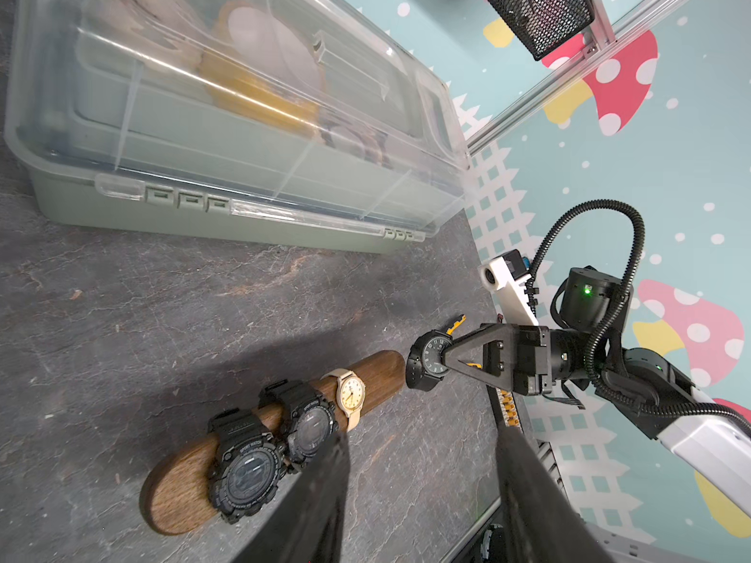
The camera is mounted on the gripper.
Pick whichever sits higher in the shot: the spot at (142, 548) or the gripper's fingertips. the gripper's fingertips
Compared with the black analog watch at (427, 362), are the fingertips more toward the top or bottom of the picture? bottom
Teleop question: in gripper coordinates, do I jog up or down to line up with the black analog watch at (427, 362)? down
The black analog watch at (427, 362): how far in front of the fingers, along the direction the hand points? 7.9 inches
